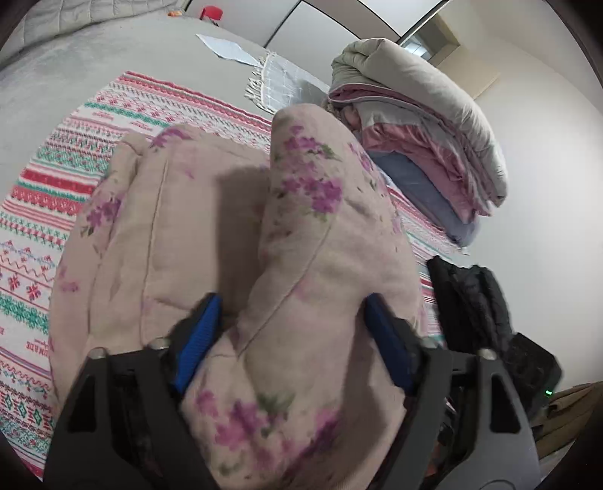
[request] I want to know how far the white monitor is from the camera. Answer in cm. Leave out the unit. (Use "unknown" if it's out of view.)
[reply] unknown
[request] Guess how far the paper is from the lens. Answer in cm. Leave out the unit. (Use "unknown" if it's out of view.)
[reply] 62.9
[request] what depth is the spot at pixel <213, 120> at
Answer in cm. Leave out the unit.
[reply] 35.6
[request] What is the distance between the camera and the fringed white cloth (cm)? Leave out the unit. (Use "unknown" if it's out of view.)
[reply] 72.1
